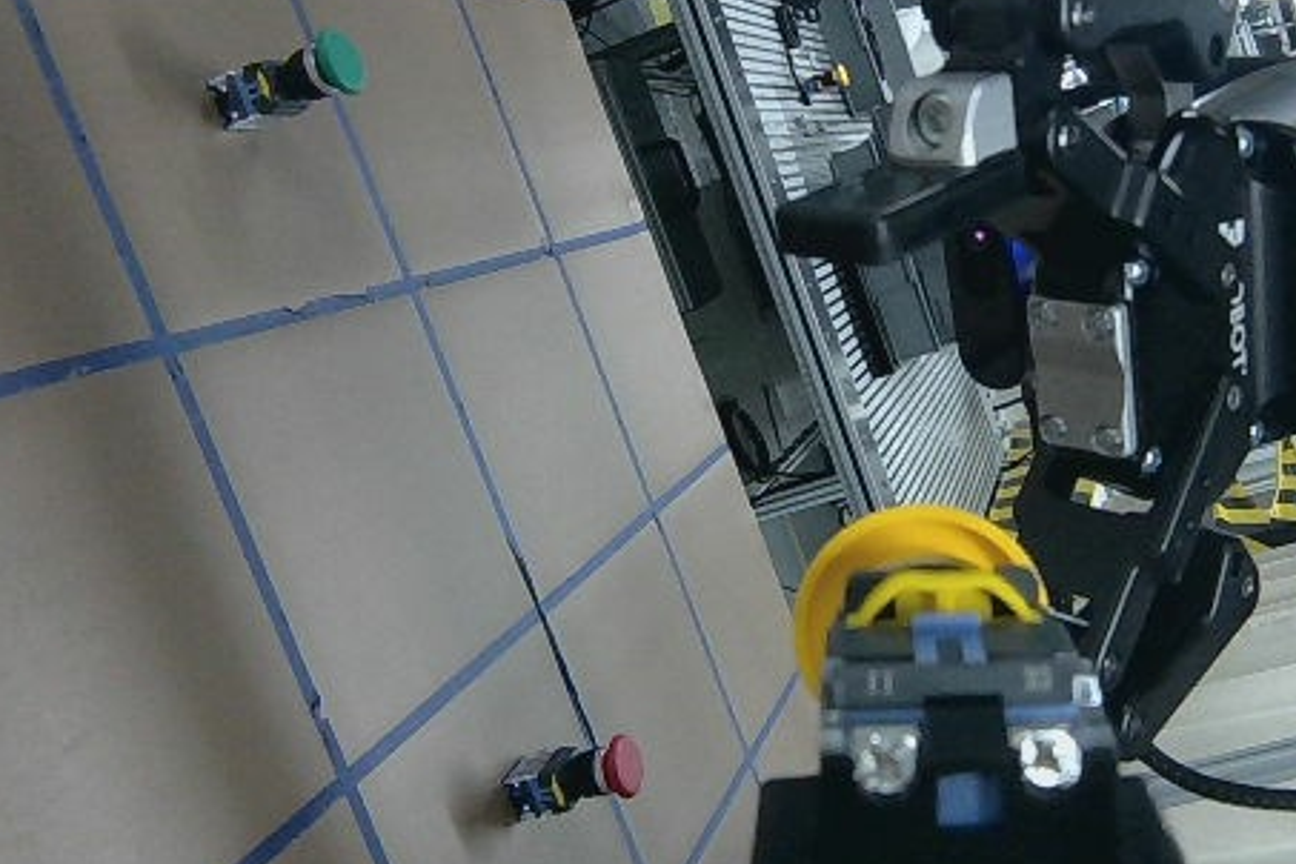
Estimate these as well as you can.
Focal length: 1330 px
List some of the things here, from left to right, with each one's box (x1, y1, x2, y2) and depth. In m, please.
- bottle with green cap: [206, 29, 366, 132]; 0.744 m
- bottle with red cap: [501, 735, 644, 821]; 0.801 m

